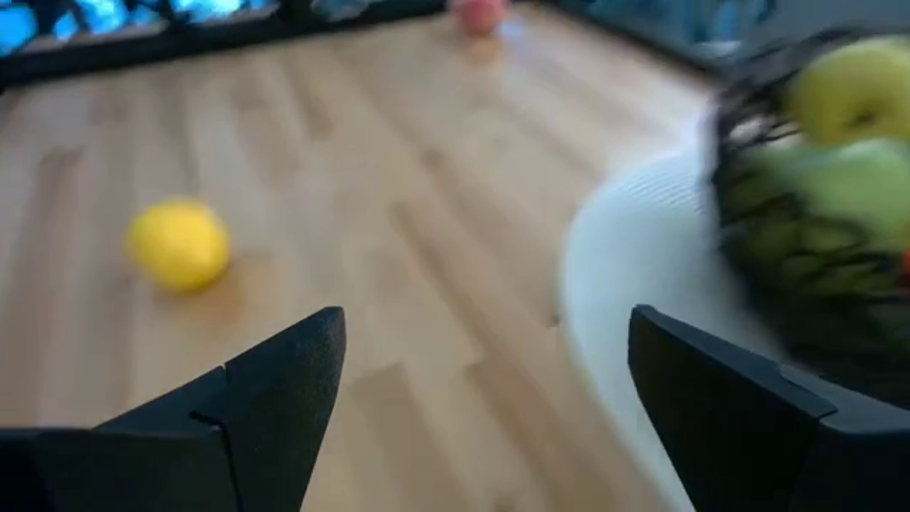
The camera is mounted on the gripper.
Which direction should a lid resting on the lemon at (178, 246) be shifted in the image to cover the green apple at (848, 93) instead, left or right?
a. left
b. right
b
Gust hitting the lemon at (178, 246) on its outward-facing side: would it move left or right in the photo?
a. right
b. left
a
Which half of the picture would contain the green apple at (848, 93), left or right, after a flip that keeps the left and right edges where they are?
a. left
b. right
b
